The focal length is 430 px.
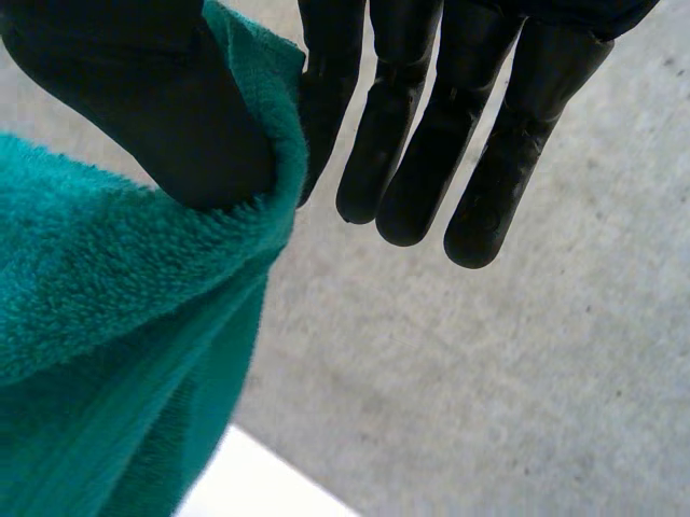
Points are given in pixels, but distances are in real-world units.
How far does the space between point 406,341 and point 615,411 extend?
32.3cm

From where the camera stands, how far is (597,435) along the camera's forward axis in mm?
631

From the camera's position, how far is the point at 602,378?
629 millimetres

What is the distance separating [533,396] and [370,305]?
11.13 inches

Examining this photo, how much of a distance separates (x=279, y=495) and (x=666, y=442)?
0.571m

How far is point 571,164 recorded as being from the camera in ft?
2.086

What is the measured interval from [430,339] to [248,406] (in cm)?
31.1

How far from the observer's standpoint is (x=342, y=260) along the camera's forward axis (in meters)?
0.672

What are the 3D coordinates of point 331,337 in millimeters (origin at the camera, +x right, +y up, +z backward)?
(-15, -131, -673)

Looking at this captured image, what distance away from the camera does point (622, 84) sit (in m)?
0.627

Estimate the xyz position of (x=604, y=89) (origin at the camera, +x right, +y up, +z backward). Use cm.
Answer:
(39.4, 24.8, -63.1)

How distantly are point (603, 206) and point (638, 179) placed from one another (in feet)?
0.208

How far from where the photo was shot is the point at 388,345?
66.5 cm

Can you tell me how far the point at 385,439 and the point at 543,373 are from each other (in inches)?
10.38

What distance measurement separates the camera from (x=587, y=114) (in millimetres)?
634

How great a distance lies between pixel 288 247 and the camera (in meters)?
0.680

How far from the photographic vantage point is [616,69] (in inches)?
24.75

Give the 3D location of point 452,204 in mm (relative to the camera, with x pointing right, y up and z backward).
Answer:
(172, 79, -657)
